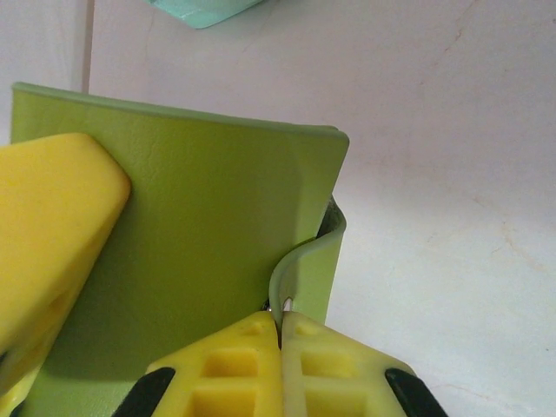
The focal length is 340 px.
### Compute the depth of the spot at pixel (129, 73) in camera coordinates. I need it in cm.
about 46.3 centimetres

### Please tell me the depth of the card holder seen at (201, 235) as seen from the camera. I need it in cm.
about 7.7 centimetres

### I'd like the distance from the camera to the spot at pixel (388, 160). I need it in cm.
about 22.4 centimetres

